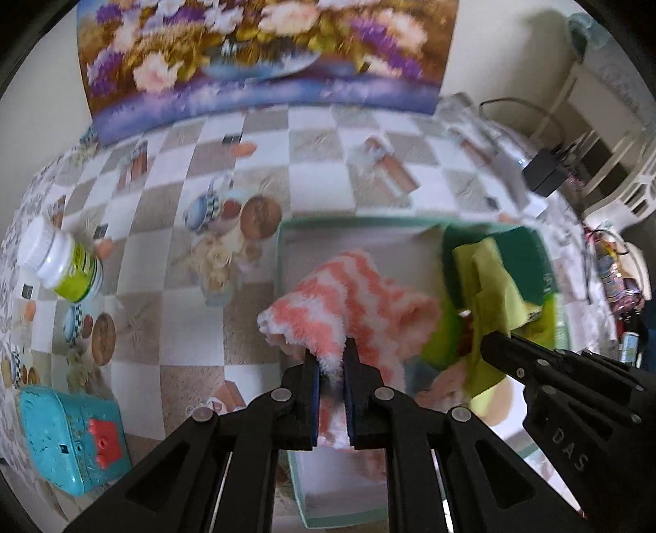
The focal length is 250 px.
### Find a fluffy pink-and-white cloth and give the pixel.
(353,304)

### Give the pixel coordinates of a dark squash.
This photo doesn't show any dark squash.

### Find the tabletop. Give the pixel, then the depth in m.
(197,172), 0.24 m

